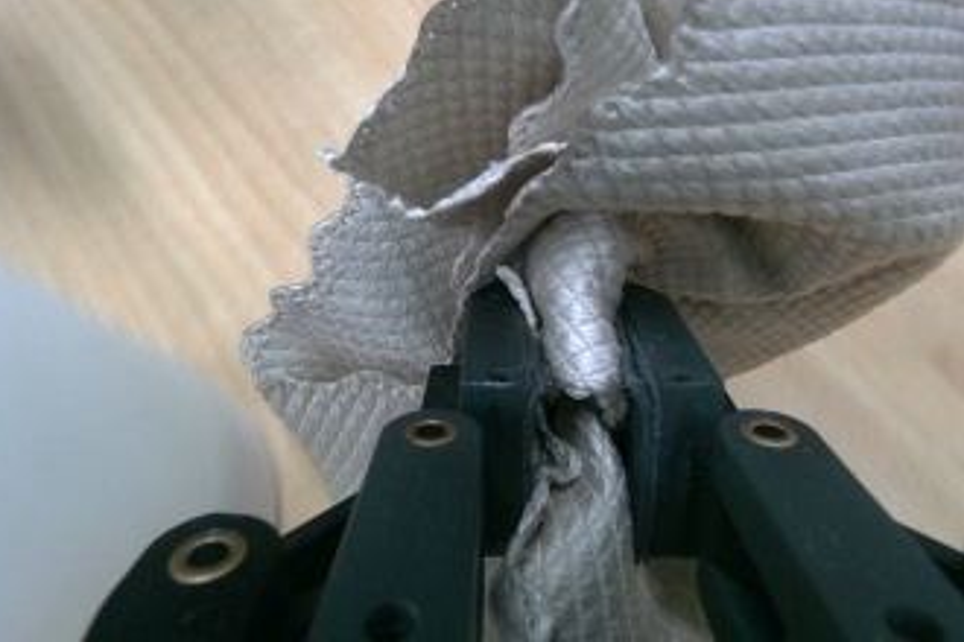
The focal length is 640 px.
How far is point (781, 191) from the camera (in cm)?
7.6
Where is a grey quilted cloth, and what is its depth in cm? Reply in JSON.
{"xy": [723, 135], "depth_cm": 7.5}
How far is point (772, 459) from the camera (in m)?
0.064
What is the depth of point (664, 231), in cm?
9.0
